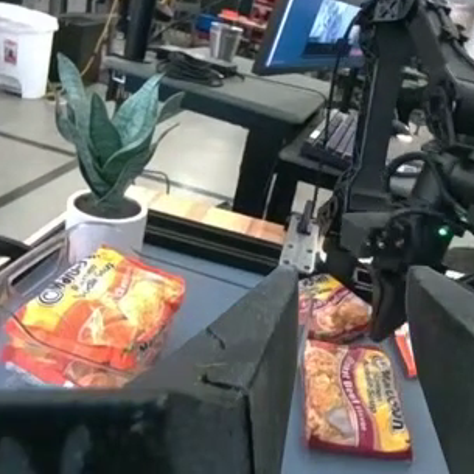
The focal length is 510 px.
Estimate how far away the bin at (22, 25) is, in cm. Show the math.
Real size ≈ 58.4 cm
Edge pixels: (10, 91), (24, 8)
Apparent size = √((24 - 10)² + (91 - 8)²) = 84 px
Distance from the camera = focal length × real size / apparent size = 510 × 58.4 / 84 = 354.6 cm
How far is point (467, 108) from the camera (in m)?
0.473
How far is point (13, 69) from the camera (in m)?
3.507
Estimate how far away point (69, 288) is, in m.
0.449
